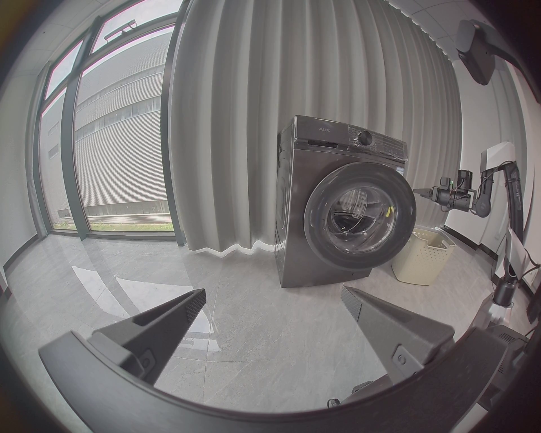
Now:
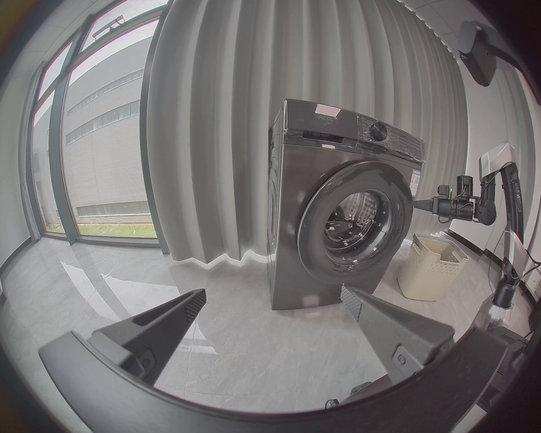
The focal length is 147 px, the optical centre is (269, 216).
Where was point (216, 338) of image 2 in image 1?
[234, 312]
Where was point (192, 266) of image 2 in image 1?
[207, 255]
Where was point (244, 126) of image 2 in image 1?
[256, 132]
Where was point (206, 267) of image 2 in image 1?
[220, 255]
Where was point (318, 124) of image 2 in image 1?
[319, 134]
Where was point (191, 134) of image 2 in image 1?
[212, 137]
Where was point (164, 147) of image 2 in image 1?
[186, 148]
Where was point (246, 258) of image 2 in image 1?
[255, 247]
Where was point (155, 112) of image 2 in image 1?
[178, 116]
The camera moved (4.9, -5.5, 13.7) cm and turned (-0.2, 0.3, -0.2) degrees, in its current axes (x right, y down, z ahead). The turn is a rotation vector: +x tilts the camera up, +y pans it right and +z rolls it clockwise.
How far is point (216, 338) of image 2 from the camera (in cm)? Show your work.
Match in image 1: (234, 312)
Lens distortion: too large to triangulate
Depth ≈ 49.0 cm
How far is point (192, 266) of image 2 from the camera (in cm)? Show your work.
Match in image 1: (207, 255)
Lens distortion: too large to triangulate
Depth ≈ 89.9 cm
